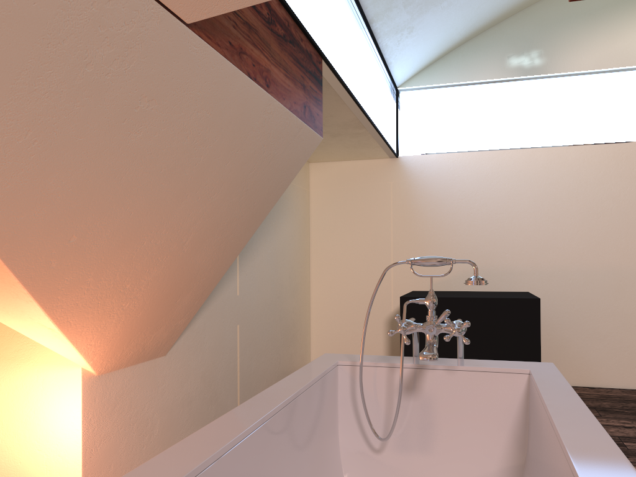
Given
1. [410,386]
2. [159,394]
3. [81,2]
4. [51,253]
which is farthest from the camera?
[159,394]

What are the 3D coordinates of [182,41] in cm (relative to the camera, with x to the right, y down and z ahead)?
(-33, -53, 132)

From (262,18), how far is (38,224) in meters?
0.97

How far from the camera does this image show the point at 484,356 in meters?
3.51

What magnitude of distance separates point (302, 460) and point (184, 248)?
925 mm

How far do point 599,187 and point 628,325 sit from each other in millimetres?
1099

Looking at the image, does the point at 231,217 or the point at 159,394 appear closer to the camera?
the point at 231,217

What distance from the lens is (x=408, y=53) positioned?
4311mm

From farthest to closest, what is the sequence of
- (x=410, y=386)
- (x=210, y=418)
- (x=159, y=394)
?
1. (x=210, y=418)
2. (x=159, y=394)
3. (x=410, y=386)

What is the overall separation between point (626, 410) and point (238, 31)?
138 inches

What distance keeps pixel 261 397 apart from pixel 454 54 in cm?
414

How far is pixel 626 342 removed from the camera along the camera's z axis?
4286 millimetres

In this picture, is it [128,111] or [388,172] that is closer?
[128,111]

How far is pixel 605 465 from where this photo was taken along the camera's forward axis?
93 centimetres

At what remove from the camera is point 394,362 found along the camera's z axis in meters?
1.89

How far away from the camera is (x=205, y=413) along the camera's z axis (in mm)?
3064

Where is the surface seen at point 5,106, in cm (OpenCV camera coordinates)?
(-59, -29, 104)

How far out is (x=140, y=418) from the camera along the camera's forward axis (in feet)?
8.10

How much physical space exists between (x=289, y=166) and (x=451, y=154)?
2683 millimetres

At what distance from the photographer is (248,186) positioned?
2.14m

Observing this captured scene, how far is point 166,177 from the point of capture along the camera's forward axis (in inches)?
64.5

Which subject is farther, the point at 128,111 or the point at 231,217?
the point at 231,217

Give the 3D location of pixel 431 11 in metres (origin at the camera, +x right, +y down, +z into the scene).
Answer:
(0.80, -1.75, 3.87)
